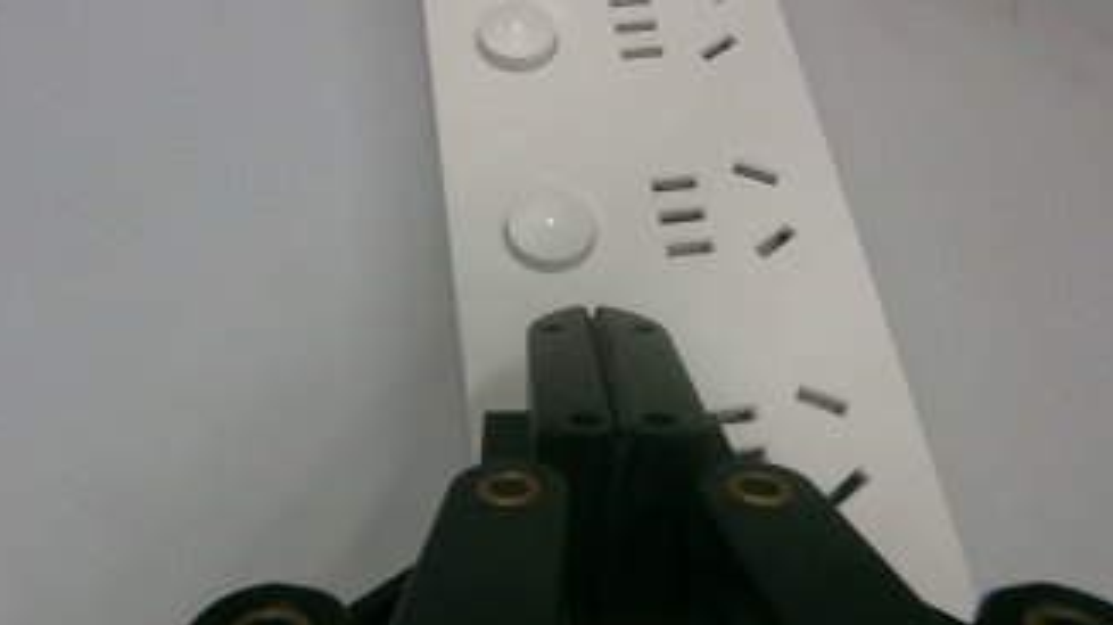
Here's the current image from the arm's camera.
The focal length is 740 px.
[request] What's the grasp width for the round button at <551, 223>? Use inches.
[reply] 0.6 inches.
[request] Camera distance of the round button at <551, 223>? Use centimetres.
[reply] 12.0 centimetres.
